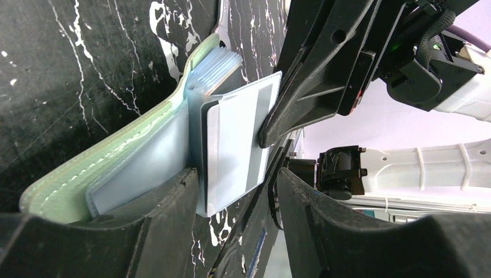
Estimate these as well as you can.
Input: If the sage-green card holder seen at <110, 168> were picked up and set down at the grey-blue credit card seen at <234, 150>, which way would it have moved across the image: left or right?
Output: right
Input: For the sage-green card holder seen at <110, 168> to reach the grey-blue credit card seen at <234, 150>, which depth direction relative to the camera is needed: farther or closer?
Output: farther
